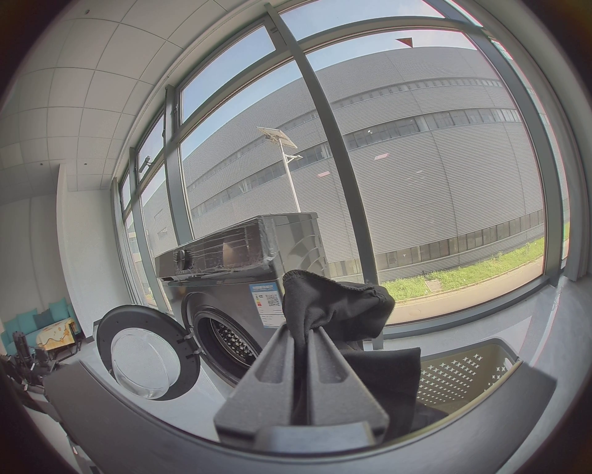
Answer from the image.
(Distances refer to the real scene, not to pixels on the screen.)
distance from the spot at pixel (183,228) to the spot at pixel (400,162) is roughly 1.758 metres
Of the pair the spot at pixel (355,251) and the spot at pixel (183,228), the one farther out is the spot at pixel (183,228).
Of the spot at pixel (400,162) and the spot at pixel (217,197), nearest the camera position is the spot at pixel (400,162).
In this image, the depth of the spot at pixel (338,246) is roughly 0.876 metres.
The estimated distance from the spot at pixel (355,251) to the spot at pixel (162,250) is 2.283 metres.
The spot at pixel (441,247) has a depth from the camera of 0.686 metres.
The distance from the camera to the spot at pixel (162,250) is 1.736 metres.
